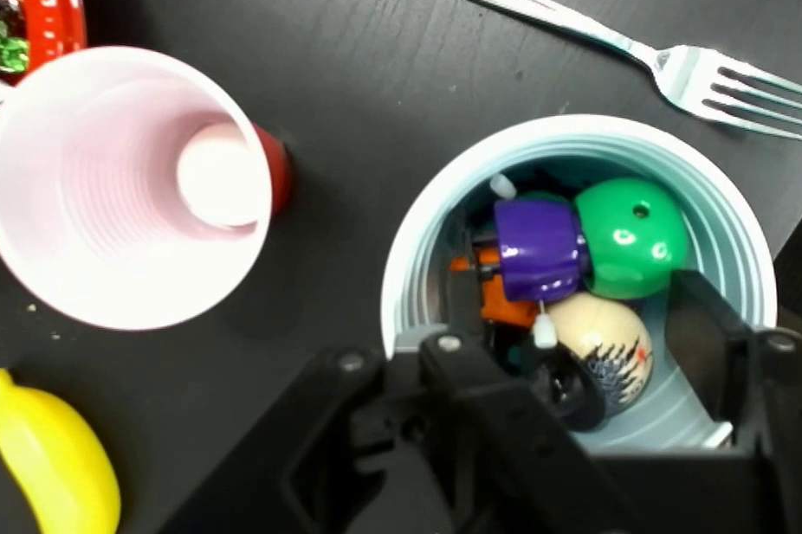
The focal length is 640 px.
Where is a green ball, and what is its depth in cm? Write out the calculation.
Location: (633, 238)
Edge pixels: (624, 177), (644, 297)
Apparent span = √((644 - 624)² + (297 - 177)²) = 122 px
Physical span ≈ 3.2 cm
Distance = focal length × physical span / apparent span = 640 × 3.2 / 122 = 16.8 cm
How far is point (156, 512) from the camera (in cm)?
29.0
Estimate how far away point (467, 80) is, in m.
0.268
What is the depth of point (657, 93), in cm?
26.7
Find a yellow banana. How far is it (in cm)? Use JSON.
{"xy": [58, 466], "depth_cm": 26.2}
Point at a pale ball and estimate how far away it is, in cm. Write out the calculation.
Location: (220, 176)
Edge pixels: (213, 124), (231, 227)
Apparent span = √((231 - 213)² + (227 - 124)²) = 105 px
Physical span ≈ 4.2 cm
Distance = focal length × physical span / apparent span = 640 × 4.2 / 105 = 25.6 cm
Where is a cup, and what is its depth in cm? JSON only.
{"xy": [582, 126], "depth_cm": 15.6}
